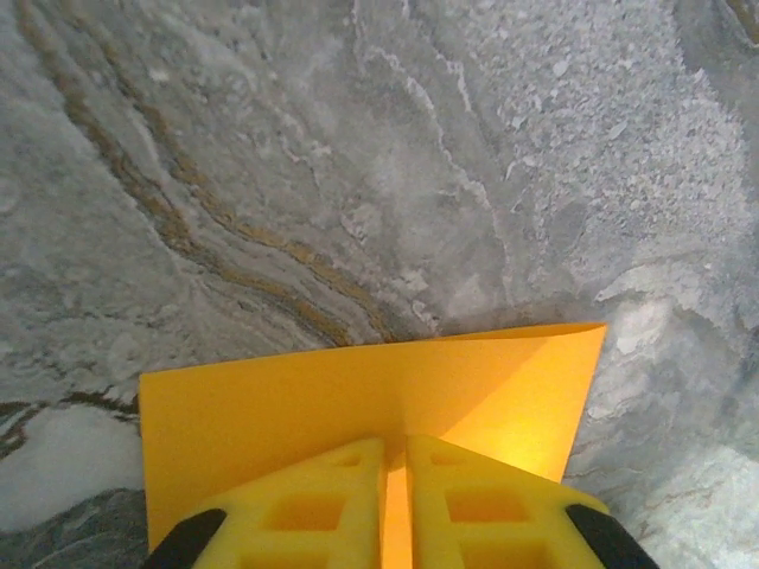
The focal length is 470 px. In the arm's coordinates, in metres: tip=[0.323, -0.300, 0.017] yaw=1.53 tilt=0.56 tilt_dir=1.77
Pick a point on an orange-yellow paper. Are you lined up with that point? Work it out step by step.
Orange-yellow paper: at (502, 394)
Spot straight below the gripper: (387, 455)
Offset right in the image ~ 0.028 m
Offset up in the image ~ 0.007 m
Image right, in the arm's axes = (cos(yaw), sin(yaw)) = (cos(1.53), sin(1.53)) = (0.041, 0.999)
Image up, in the arm's axes = (-sin(yaw), cos(yaw)) = (-0.999, 0.041)
Move = offset right * image right + offset up * image up = 0.028 * (0.041, 0.999) + 0.007 * (-0.999, 0.041) = (-0.006, 0.028) m
Target = tip + move = (0.323, -0.300) + (-0.006, 0.028) = (0.317, -0.272) m
Length of the move = sqrt((-0.006)**2 + 0.028**2) = 0.029 m
Lined up (within 0.02 m)? 0.029 >= 0.02, so no
